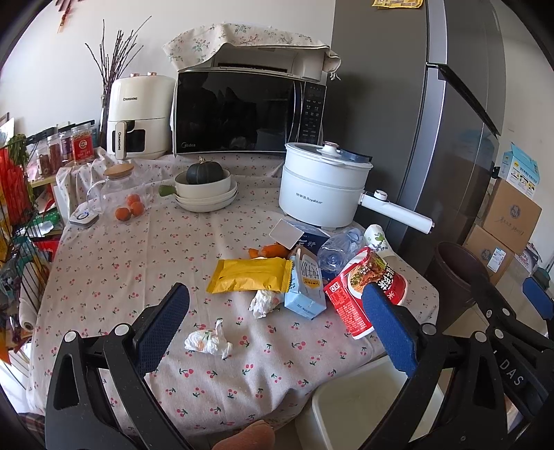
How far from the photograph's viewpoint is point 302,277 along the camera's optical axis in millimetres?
311

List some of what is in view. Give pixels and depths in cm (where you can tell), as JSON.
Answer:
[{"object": "blue carton", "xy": [304, 287], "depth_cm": 29.1}, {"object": "air fryer", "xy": [138, 118], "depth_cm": 49.1}, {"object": "crushed clear bottle", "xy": [338, 248]}, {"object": "desk", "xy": [104, 276], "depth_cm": 28.5}, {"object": "yellow wrapper", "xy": [251, 275], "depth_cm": 30.1}, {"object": "microwave", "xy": [241, 110], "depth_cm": 54.0}]

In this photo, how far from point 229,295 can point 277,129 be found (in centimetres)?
50.2

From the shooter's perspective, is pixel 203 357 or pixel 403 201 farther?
pixel 403 201

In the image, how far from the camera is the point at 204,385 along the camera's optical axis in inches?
7.31

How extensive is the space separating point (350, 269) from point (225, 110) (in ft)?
1.711

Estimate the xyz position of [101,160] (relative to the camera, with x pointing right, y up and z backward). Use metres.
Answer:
(-0.568, 0.213, -0.497)

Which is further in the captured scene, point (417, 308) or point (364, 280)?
point (417, 308)

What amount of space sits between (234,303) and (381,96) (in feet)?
2.381

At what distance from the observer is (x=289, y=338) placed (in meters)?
0.251

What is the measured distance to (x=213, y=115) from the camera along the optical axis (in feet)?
1.708

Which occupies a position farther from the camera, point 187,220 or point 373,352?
point 187,220

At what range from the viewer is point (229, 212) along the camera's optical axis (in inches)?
20.92

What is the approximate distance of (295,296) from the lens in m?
0.266

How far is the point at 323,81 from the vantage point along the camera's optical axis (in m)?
0.565

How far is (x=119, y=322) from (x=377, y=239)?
1.562 feet

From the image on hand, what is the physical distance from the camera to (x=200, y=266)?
36.3cm

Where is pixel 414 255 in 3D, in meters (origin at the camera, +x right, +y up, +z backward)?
(0.507, -0.108, -0.665)
